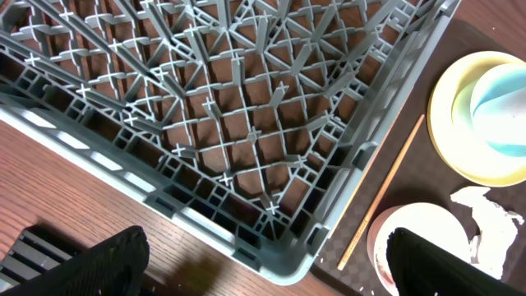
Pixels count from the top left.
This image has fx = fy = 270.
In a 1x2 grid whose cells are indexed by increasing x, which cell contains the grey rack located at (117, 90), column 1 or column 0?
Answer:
Column 0.
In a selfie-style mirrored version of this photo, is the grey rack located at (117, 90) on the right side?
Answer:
Yes.
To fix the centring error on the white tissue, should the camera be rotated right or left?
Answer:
Right.
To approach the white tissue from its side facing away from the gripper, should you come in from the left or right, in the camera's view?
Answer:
Right.
